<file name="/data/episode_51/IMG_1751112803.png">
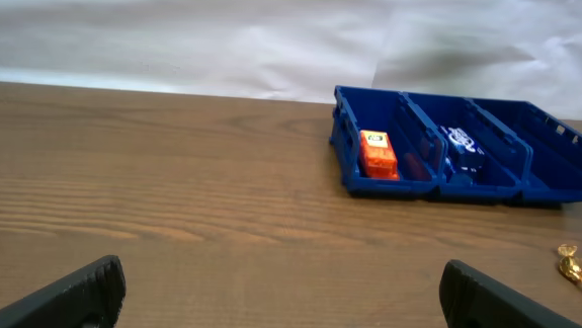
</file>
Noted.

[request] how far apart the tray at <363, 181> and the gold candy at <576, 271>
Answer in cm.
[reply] ~21.3 cm
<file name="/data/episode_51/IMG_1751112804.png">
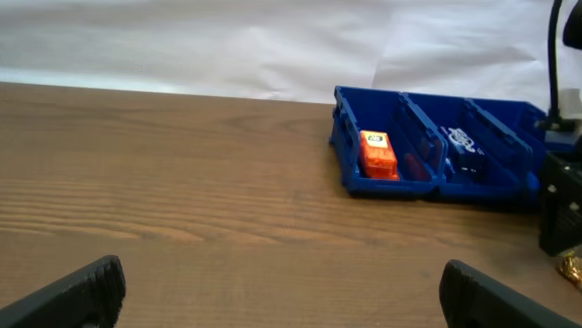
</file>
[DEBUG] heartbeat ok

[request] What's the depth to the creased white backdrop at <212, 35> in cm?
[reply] ~55.2 cm
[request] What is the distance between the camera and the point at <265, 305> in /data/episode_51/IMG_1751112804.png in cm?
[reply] ~26.8 cm
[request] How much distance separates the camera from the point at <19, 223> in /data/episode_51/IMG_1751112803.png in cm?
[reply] ~30.6 cm
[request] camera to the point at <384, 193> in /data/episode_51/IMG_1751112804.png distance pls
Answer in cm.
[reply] ~39.7 cm
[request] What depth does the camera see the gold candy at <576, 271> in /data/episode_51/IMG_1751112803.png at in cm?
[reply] ~32.7 cm
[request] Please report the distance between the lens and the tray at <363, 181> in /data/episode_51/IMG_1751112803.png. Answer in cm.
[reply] ~37.9 cm
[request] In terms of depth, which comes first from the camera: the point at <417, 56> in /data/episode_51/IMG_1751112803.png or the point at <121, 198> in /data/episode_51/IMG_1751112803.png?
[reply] The point at <121, 198> in /data/episode_51/IMG_1751112803.png
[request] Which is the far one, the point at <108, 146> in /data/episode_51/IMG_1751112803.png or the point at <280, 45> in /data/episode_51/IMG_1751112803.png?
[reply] The point at <280, 45> in /data/episode_51/IMG_1751112803.png
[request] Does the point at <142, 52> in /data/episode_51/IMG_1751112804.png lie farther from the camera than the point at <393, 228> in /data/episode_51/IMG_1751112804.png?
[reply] Yes
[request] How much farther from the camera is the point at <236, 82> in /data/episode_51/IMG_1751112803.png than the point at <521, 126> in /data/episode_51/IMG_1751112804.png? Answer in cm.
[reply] 10.1 cm
